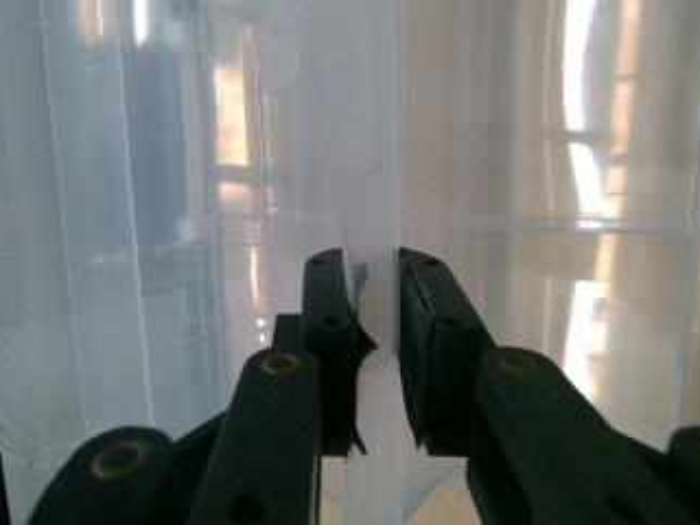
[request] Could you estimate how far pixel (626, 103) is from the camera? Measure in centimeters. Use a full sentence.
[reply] Looking through the camera, pixel (626, 103) is about 23.3 centimetres away.
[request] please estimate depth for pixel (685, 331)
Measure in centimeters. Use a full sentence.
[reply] Seen from the camera, pixel (685, 331) lies at a depth of 23.3 centimetres.
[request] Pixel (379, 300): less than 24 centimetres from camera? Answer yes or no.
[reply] Yes.
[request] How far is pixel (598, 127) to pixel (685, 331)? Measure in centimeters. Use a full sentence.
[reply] The real-world distance between pixel (598, 127) and pixel (685, 331) is approximately 10.6 centimetres.
